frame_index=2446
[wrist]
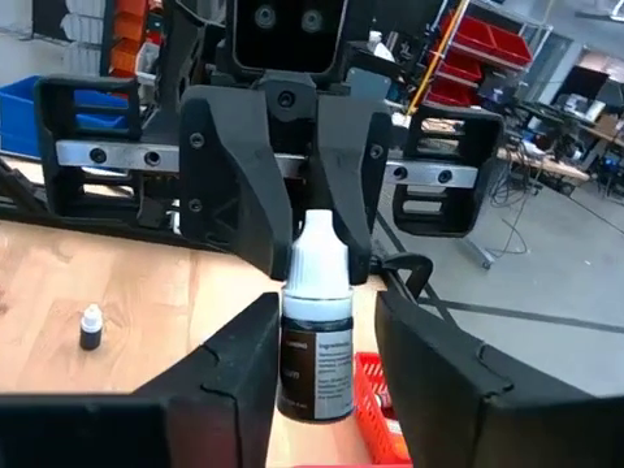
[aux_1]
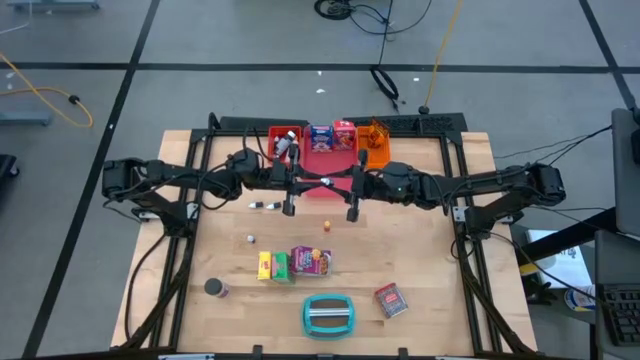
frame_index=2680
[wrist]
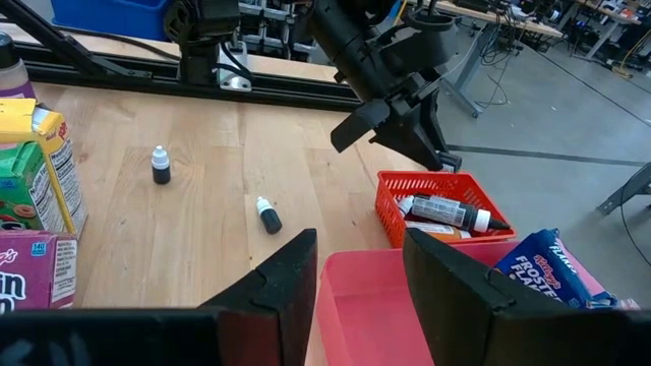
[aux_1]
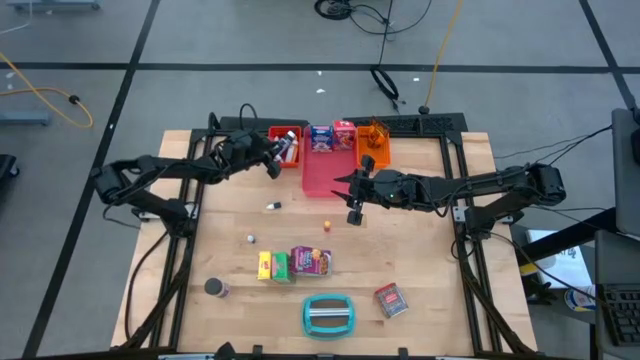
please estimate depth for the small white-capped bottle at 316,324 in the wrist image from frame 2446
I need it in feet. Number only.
0.3

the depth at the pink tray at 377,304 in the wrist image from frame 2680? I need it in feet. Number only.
1.1

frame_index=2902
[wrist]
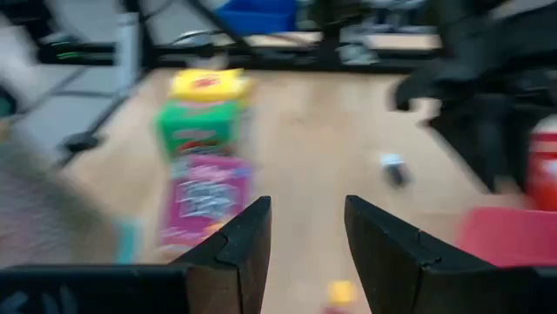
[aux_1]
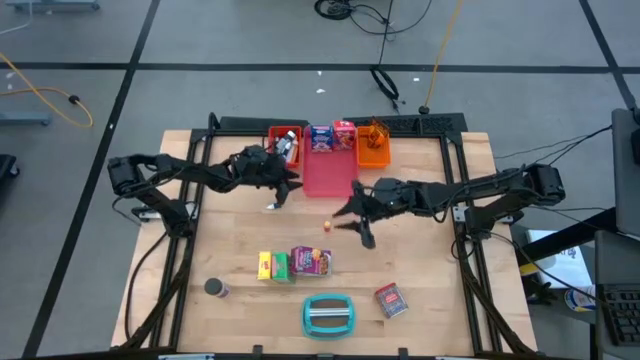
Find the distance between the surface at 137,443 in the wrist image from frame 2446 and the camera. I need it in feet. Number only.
0.1

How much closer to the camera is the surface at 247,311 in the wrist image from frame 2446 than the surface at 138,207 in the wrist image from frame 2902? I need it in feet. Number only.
0.8

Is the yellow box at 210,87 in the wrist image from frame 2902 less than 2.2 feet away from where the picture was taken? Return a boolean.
True

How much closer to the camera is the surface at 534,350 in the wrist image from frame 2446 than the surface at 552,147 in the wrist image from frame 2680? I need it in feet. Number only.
1.6

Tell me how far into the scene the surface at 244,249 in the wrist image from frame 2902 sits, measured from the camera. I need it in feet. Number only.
0.2

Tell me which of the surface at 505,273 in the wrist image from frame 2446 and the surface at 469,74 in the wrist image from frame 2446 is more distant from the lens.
surface at 469,74 in the wrist image from frame 2446

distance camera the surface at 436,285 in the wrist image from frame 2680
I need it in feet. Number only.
0.3

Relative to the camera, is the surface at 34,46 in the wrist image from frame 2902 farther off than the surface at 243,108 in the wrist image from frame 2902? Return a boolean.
True

